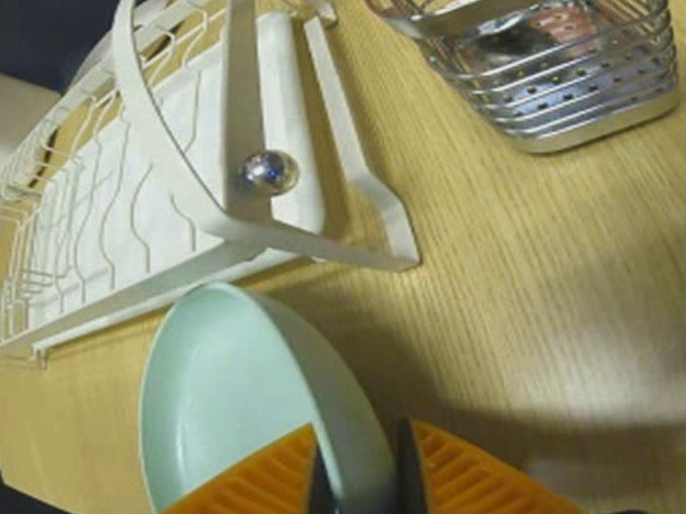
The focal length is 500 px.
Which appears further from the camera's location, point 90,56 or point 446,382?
point 90,56

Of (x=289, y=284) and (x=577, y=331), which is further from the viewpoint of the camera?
(x=289, y=284)

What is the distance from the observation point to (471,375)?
18.5 cm

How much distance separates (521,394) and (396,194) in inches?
4.45

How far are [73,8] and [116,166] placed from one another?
1.628 feet

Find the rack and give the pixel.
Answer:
(135, 164)

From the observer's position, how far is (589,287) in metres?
0.16

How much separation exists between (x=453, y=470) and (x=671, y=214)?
125 mm

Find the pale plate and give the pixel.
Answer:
(234, 405)

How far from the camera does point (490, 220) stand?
19.2 centimetres

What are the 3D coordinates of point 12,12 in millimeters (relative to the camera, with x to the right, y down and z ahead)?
(-554, -470, 597)

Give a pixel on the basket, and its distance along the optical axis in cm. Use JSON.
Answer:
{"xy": [541, 35], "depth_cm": 18.0}

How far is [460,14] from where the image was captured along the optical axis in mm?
114

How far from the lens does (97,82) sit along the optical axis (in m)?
0.36

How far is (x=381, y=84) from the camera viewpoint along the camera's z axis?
246 mm

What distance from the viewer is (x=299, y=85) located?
0.28 m

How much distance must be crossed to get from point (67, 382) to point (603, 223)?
0.44 m

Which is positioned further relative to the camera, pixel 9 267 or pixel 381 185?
pixel 9 267

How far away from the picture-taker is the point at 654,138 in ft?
0.52

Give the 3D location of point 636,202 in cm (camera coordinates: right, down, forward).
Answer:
(10.7, -2.3, 15.8)
